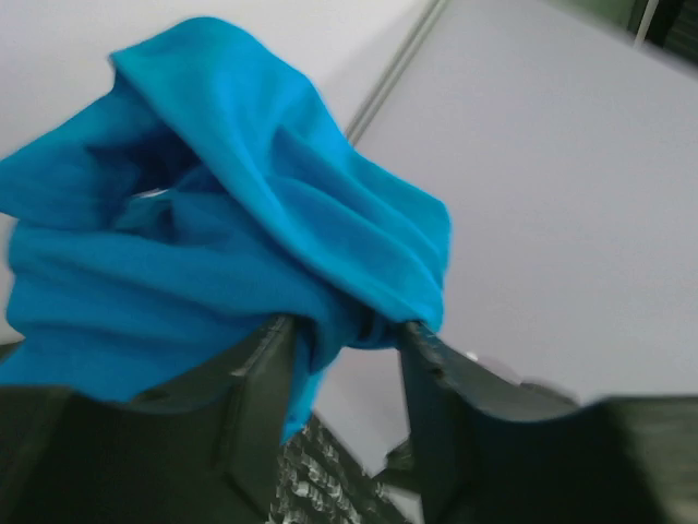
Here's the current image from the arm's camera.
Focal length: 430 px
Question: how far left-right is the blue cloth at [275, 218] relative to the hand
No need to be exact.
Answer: Left 2cm.

